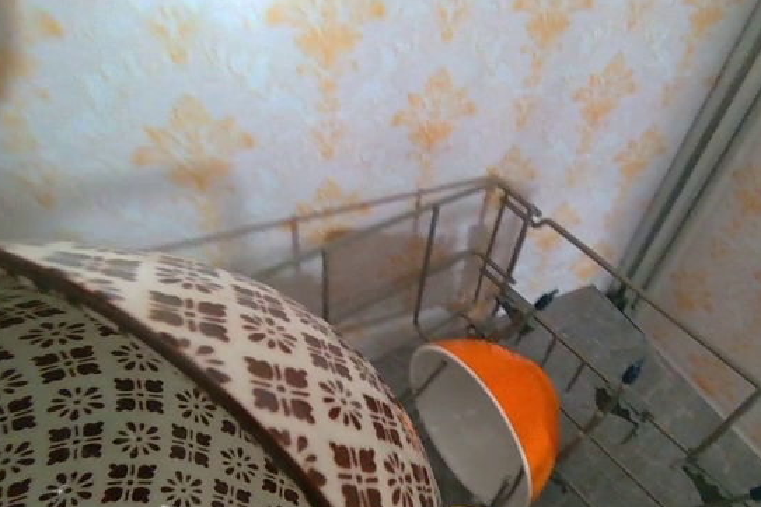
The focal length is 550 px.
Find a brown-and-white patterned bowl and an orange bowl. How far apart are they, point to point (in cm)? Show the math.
Brown-and-white patterned bowl: at (145, 376), depth ~ 11.8 cm
Orange bowl: at (503, 388), depth ~ 29.6 cm
Difference across the image ~ 10.2 cm
Depth difference = 29.6 - 11.8 = 17.8 cm
Distance = sqrt(difference across the image**2 + depth difference**2) = sqrt(10.2**2 + 17.8**2) = 20.5 cm
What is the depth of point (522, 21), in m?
0.32
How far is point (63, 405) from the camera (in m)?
0.11
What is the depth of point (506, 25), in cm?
31.9
